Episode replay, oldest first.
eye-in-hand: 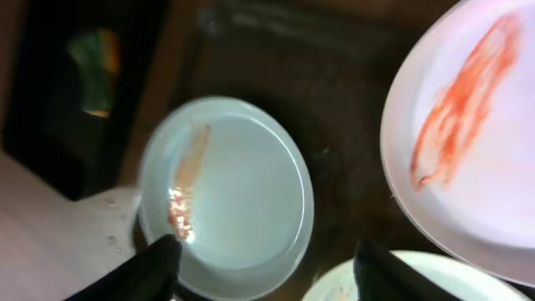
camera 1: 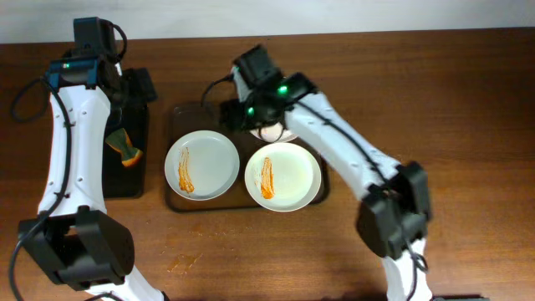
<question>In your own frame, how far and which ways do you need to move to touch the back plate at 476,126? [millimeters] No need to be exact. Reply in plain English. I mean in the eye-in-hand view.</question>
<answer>It needs 151 mm right, 7 mm up and 111 mm forward.</answer>
